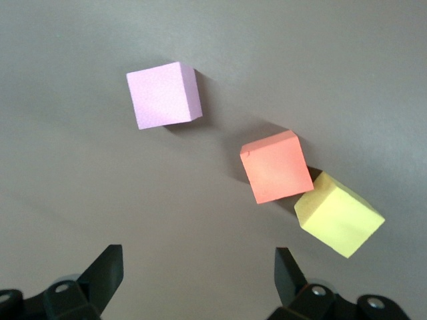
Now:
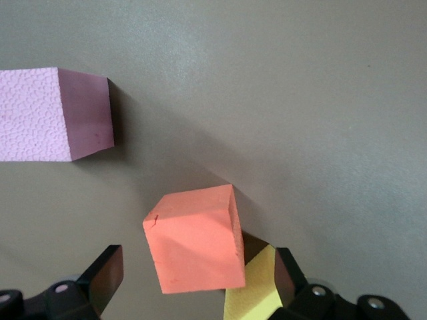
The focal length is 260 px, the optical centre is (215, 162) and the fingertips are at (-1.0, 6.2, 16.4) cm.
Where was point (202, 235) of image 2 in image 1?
[281, 158]
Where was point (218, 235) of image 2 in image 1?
[292, 156]
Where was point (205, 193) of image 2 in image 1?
[274, 136]
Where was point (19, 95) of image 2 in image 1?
[155, 83]
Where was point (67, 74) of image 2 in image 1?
[182, 66]
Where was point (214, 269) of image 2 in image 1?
[291, 180]
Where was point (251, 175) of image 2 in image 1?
[304, 121]
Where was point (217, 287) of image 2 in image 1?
[295, 193]
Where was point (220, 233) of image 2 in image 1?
[293, 154]
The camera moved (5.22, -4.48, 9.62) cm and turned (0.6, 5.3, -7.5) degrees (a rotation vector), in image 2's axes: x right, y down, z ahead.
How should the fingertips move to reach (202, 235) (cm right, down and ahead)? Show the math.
In image 1: (281, 158)
Lens distortion: small
With the camera's turn undone = (281, 158) rotated by (-0.6, -5.3, 7.5) degrees = (256, 168)
Parallax in y = 168 - 235 = -67 px
Pixels from centre = 168 - 162 = 6 px
Depth = (focal length · move down - pixels from centre · move ahead) / parallax = (260 · (-4.48) - 6 · 9.62) / (-67) = (-1164.8 - 57.72) / (-67) = -1222.52 / (-67) = 18.2 cm
Right of the camera = (x - centre x) · depth / focal length = (202 - 215) · 18.2 / 260 = -0.9 cm
Down from the camera = (y - centre y) · depth / focal length = (235 - 162) · 18.2 / 260 = 5.1 cm
Offset = (right, down, depth) - fingertips = (-0.9, 5.1, 18.2) - (-1.0, 6.2, 16.4) = (0.1, -1.1, 1.8) cm
Would the fingertips close on that exact spot? no
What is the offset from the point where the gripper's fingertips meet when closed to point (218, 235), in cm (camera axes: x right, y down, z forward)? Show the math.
In image 1: (292, 156)
Lens distortion: small
With the camera's turn undone = (292, 156) rotated by (-0.6, -5.3, 7.5) degrees = (266, 167)
Parallax in y = 167 - 235 = -68 px
Pixels from centre = 167 - 162 = 5 px
Depth = (focal length · move down - pixels from centre · move ahead) / parallax = (260 · (-4.48) - 5 · 9.62) / (-68) = (-1164.8 - 48.1) / (-68) = -1212.9 / (-68) = 17.8 cm
Right of the camera = (x - centre x) · depth / focal length = (218 - 215) · 17.8 / 260 = 0.2 cm
Down from the camera = (y - centre y) · depth / focal length = (235 - 162) · 17.8 / 260 = 5.0 cm
Offset = (right, down, depth) - fingertips = (0.2, 5.0, 17.8) - (-1.0, 6.2, 16.4) = (1.2, -1.2, 1.4) cm
Would the fingertips close on that exact spot? maybe
